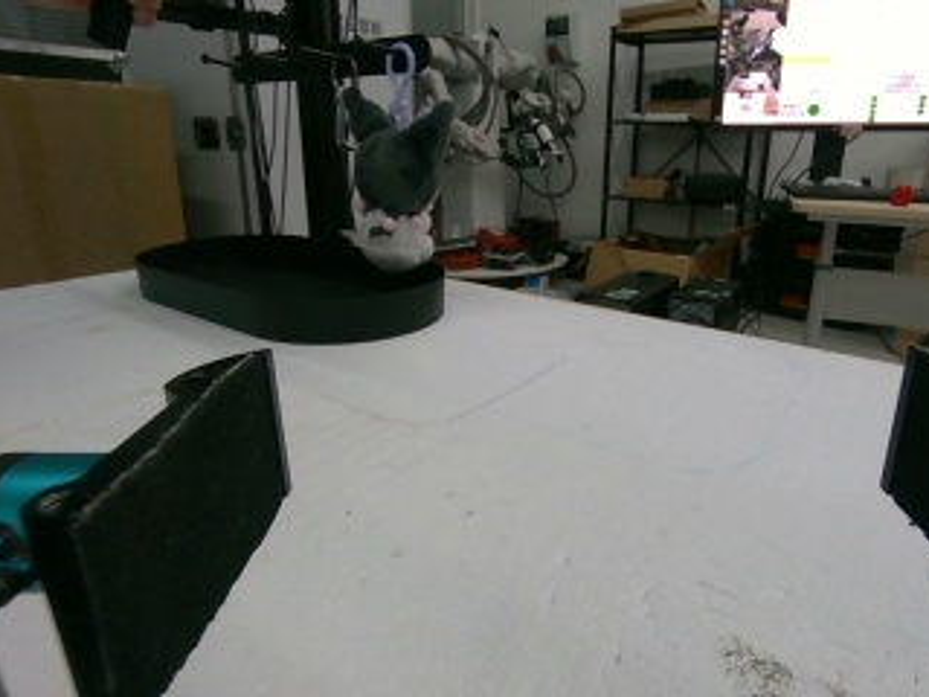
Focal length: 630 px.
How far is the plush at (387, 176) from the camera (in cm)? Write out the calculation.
Actual size ≈ 10.5 cm
Edge pixels: (374, 264), (395, 126)
Size in pixels = √((395 - 374)² + (264 - 126)²) = 140 px
Depth = focal length × actual size / size in pixels = 630 × 10.5 / 140 = 47.2 cm
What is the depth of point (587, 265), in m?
2.887
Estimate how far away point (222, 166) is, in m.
2.367
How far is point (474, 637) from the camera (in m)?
0.177
